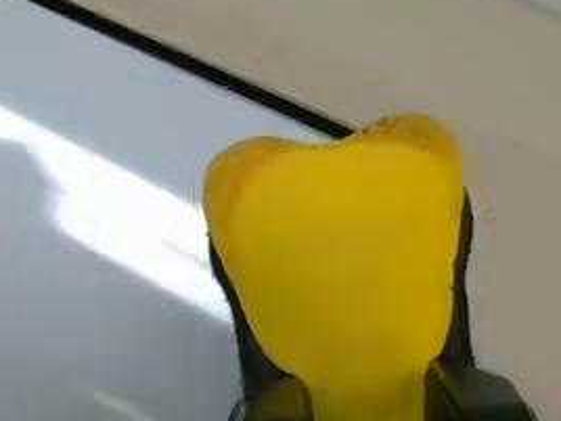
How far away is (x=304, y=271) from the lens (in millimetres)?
101

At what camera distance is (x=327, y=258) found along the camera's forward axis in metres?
0.10

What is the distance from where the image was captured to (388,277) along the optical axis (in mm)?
102

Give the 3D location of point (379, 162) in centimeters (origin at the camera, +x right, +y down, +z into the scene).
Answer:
(1.3, -0.6, 10.6)

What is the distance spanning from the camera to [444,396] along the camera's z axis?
0.286 ft

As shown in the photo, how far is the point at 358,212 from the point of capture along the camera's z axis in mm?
104

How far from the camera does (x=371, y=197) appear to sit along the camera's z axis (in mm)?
105

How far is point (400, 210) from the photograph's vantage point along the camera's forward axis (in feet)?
0.34

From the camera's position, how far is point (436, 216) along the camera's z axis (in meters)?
0.11

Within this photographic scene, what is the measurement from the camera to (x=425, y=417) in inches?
3.74

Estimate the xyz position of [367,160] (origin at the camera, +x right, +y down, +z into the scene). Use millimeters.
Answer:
(11, -6, 106)
